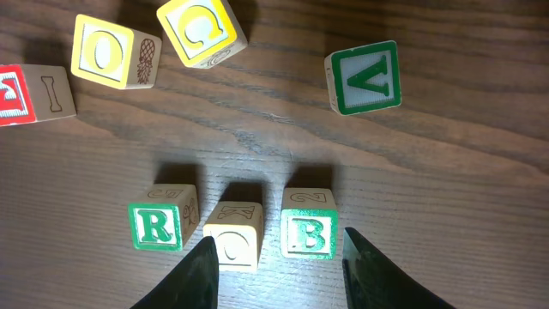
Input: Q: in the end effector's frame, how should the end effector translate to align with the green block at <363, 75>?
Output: Right: 4.2 centimeters and up: 5.0 centimeters.
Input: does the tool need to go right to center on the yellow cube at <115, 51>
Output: No.
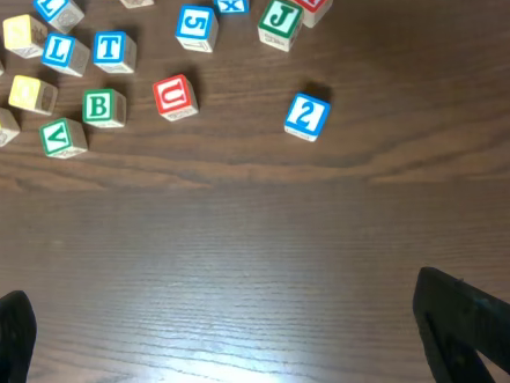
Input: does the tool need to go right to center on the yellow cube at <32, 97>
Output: No.
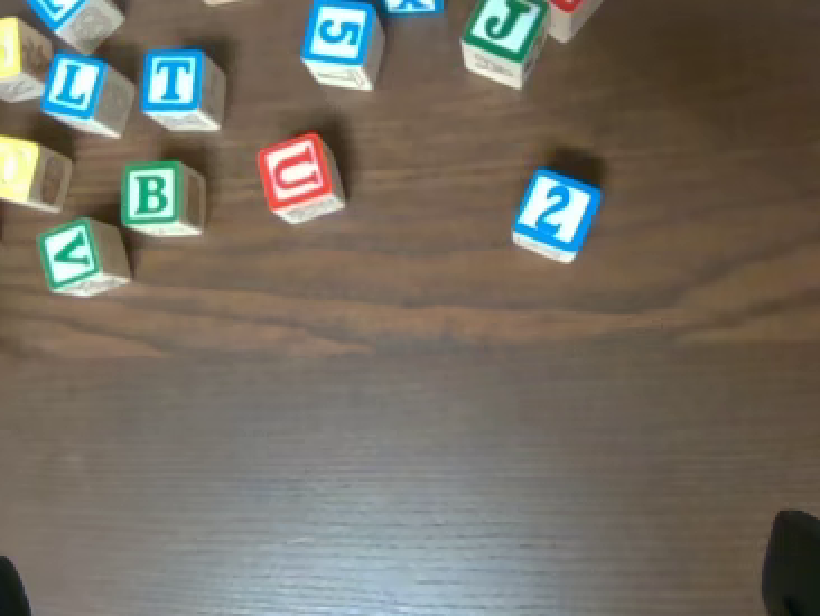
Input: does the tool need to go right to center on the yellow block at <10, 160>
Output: No.
